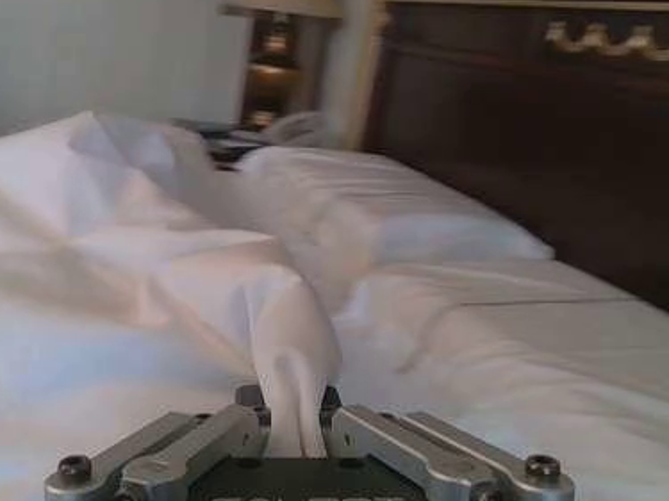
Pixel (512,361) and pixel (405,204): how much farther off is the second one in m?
0.63 m
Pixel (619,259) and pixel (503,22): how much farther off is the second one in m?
0.31 m
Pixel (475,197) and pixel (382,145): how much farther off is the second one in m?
0.44 m
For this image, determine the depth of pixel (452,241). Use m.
1.38 m
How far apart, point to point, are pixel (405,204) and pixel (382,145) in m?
0.69 m
